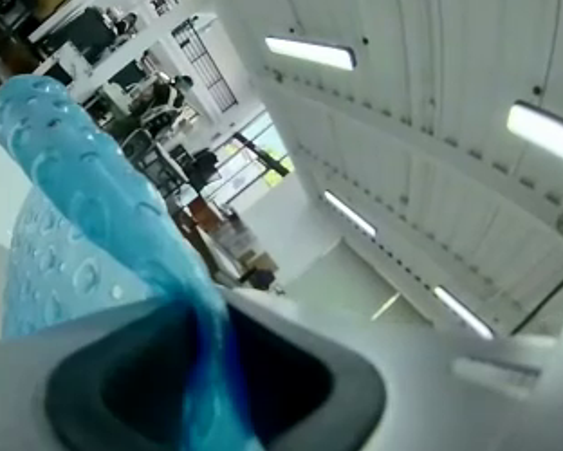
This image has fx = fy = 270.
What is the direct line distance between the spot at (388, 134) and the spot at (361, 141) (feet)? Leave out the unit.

3.1

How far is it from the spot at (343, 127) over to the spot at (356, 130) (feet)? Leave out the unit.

0.7

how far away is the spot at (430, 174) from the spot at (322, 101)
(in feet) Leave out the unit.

4.9

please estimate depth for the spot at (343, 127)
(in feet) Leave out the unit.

12.0

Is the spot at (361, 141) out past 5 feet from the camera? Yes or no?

Yes.

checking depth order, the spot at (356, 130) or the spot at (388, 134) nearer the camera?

spot at (388, 134)

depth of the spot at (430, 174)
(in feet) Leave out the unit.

9.8

